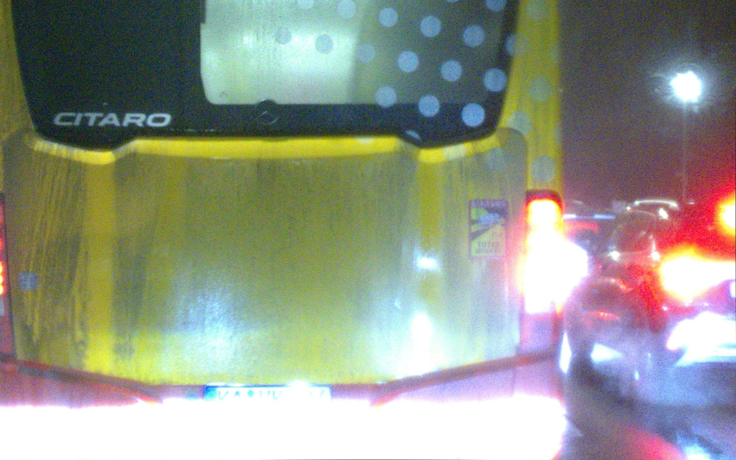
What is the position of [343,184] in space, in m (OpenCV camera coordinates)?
(-0.09, -0.16, 5.36)

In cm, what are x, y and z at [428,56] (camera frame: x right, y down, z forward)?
(26, -69, 540)

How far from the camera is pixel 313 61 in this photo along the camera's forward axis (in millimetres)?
5345

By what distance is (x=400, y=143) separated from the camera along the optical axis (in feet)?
17.7

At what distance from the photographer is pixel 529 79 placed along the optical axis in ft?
17.7

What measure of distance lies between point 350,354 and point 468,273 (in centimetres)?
58

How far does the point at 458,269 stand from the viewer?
5387mm

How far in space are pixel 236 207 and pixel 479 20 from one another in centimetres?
125

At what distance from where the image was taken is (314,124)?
536 centimetres

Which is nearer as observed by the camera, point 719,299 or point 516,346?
point 516,346

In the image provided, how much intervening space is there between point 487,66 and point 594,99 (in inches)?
18.0

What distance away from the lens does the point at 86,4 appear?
17.5 feet

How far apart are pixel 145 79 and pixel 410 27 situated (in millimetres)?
1098

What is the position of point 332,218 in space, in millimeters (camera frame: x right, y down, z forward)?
(-136, -27, 5343)

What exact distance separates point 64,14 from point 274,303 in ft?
4.75

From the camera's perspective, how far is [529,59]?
5.40 m

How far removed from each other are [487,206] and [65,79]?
5.94 feet

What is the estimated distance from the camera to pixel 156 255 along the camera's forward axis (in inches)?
211

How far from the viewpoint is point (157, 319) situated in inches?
211

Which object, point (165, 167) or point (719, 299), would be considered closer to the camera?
point (165, 167)
